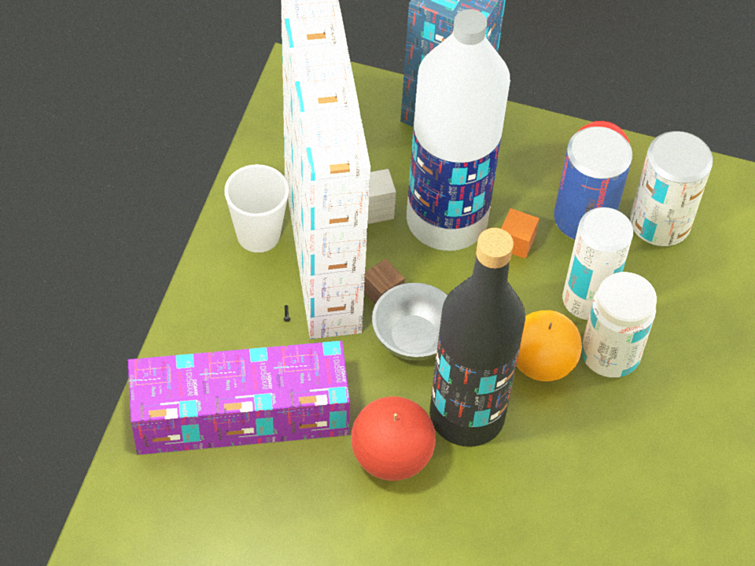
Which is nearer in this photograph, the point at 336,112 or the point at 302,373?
the point at 336,112

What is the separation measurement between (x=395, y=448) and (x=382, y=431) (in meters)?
0.02

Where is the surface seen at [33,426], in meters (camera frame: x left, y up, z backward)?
(0.539, -0.225, -2.635)

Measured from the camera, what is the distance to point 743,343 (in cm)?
173.4

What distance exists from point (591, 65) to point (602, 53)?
0.04 metres

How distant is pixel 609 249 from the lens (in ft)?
5.35

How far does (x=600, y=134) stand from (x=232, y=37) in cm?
148.1

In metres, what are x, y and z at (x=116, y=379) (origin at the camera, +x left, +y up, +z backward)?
(0.417, -0.154, -2.686)

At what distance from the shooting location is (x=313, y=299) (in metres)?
1.66

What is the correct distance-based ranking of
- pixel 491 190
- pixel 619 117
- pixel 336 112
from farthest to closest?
pixel 619 117, pixel 491 190, pixel 336 112

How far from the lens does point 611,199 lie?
1733mm

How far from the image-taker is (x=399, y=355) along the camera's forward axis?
1.68 m

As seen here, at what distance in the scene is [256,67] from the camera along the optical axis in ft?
10.00

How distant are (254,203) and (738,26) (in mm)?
1633

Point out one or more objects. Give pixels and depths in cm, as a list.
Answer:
- bottle (456,136): 162.0 cm
- can (591,176): 169.6 cm

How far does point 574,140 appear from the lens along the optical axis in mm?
1716

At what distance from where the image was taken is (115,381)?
2.68 m

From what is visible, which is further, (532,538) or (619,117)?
(619,117)
